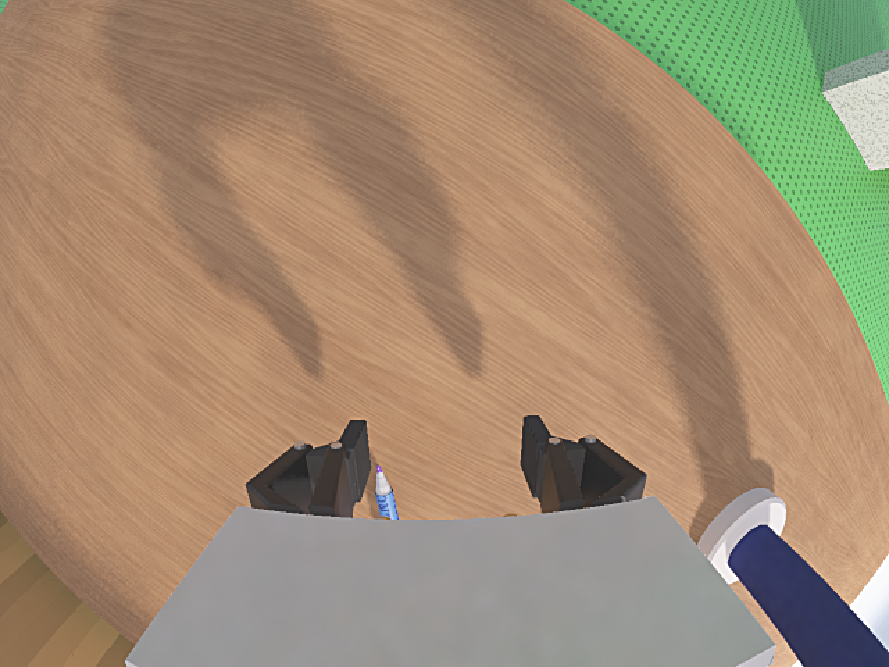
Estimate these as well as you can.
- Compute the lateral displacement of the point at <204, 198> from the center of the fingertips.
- Left 13.0 centimeters.
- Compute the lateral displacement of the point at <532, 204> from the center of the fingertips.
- Right 4.2 centimeters.
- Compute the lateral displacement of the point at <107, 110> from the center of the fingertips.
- Left 23.0 centimeters.
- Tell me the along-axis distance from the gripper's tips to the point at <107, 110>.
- About 2.3 centimeters.
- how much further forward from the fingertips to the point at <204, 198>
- About 2.3 centimeters.
